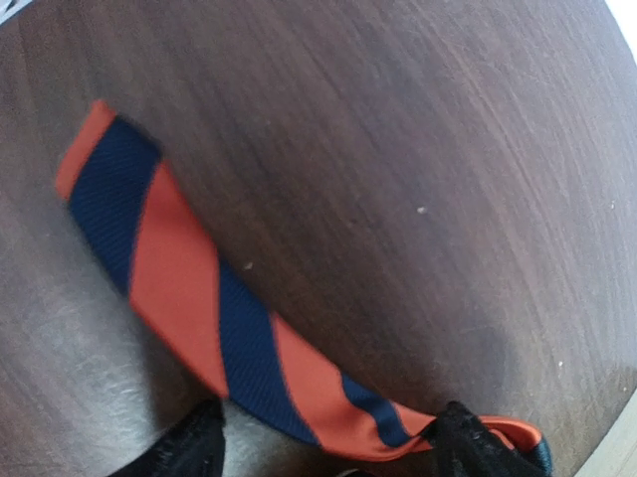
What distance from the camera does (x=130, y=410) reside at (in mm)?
86

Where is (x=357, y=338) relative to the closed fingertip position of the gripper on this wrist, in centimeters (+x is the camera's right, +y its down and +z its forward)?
(0.9, -2.3, 1.6)

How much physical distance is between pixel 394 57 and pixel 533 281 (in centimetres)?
11.7

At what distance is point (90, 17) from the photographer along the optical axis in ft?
0.247

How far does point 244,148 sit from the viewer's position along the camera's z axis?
0.096 m

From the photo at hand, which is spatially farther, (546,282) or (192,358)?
(546,282)

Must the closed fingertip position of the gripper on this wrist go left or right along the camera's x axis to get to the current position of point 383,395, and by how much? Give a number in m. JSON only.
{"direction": "right", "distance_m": 0.020}

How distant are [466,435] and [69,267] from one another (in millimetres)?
122

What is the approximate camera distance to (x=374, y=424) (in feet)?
0.336

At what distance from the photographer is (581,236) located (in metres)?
0.151

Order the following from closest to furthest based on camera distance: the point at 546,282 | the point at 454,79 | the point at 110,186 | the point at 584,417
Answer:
the point at 110,186 < the point at 454,79 < the point at 546,282 < the point at 584,417

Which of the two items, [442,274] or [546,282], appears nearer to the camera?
[442,274]

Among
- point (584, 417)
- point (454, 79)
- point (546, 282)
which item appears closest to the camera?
point (454, 79)

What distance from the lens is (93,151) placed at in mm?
80

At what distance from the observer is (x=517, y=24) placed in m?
0.134

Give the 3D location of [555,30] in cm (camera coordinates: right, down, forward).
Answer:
(14.5, -13.9, 14.7)

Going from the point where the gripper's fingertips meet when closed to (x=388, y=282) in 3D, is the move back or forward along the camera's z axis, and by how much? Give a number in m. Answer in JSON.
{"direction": "forward", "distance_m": 0.019}

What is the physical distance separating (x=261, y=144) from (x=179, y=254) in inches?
1.61

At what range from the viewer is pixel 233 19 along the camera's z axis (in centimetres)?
9.2

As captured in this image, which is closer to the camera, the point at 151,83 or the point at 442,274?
the point at 151,83

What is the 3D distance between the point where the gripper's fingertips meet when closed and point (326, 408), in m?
0.007

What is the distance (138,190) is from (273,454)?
97 mm

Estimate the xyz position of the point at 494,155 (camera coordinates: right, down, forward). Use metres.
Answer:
(0.071, -0.040, 0.127)

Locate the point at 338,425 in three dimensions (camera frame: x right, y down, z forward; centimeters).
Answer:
(0.4, 5.8, 9.9)

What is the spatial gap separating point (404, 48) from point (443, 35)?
25mm

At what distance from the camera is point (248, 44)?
9.4cm

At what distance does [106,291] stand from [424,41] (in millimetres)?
146
